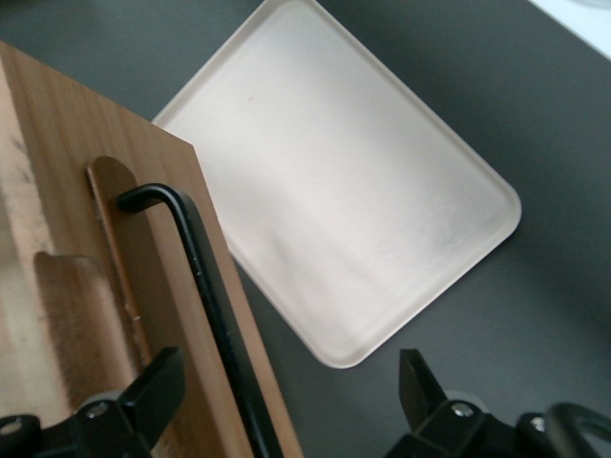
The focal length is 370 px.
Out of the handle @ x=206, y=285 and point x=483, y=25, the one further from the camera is point x=483, y=25.
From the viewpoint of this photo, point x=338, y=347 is forty centimetres away.
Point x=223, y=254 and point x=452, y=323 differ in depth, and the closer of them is point x=223, y=254.
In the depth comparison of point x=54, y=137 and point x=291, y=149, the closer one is point x=54, y=137.
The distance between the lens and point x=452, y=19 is thirty-nine centimetres.
